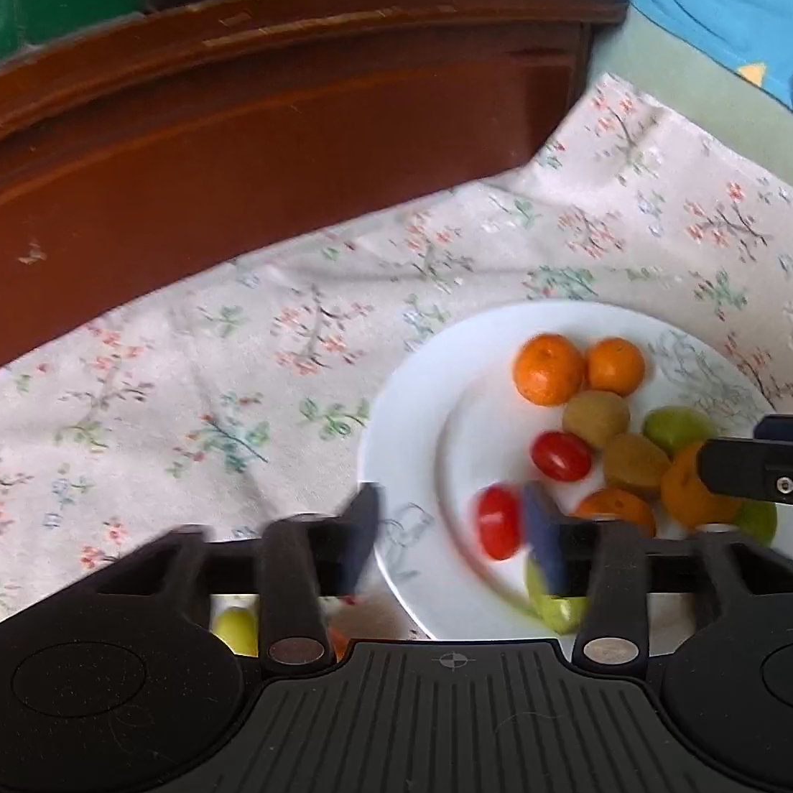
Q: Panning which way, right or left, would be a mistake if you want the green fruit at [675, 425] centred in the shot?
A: Left.
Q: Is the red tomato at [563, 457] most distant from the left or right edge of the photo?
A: Left.
